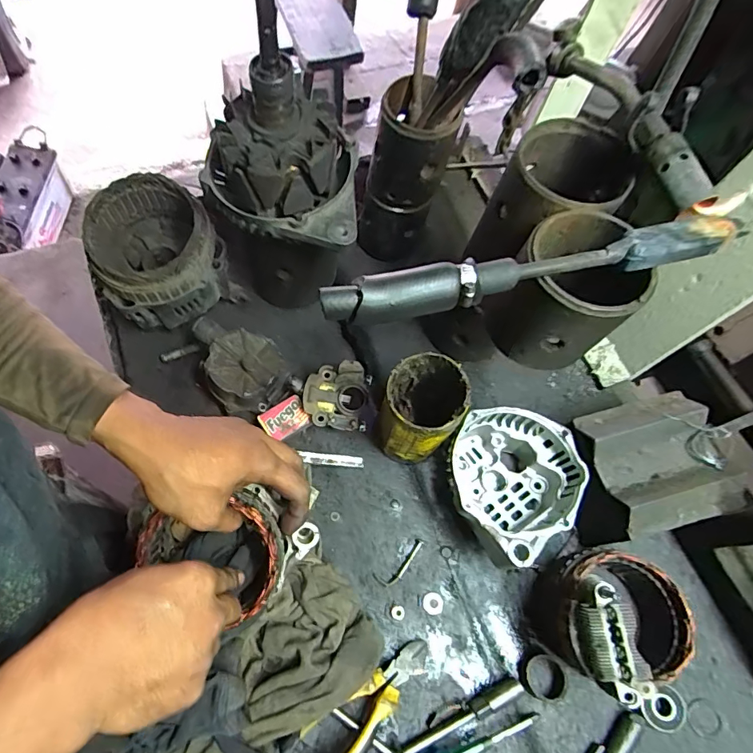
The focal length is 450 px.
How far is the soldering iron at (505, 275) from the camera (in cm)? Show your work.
Edge pixels: (321, 309), (738, 231)
Actual size across the line of sight ≈ 27.4 cm
Size in the image = √((738 - 321)² + (309 - 231)²) = 424 px
Depth = focal length × actual size / size in the image = 450 × 27.4 / 424 = 29.1 cm
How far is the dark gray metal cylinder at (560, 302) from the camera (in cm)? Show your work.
Edge pixels: (490, 338), (627, 224)
Actual size across the line of sight ≈ 13.4 cm
Size in the image = √((627 - 490)² + (338 - 224)²) = 178 px
Depth = focal length × actual size / size in the image = 450 × 13.4 / 178 = 33.9 cm
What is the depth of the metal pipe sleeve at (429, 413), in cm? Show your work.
Edge pixels: (423, 352), (423, 460)
Actual size across the line of sight ≈ 10.9 cm
Size in the image = 460 - 352 = 108 px
Depth = focal length × actual size / size in the image = 450 × 10.9 / 108 = 45.4 cm
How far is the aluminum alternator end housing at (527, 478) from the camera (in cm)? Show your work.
Edge pixels: (519, 408), (519, 569)
Actual size across the line of sight ≈ 16.0 cm
Size in the image = 569 - 408 = 161 px
Depth = focal length × actual size / size in the image = 450 × 16.0 / 161 = 44.7 cm
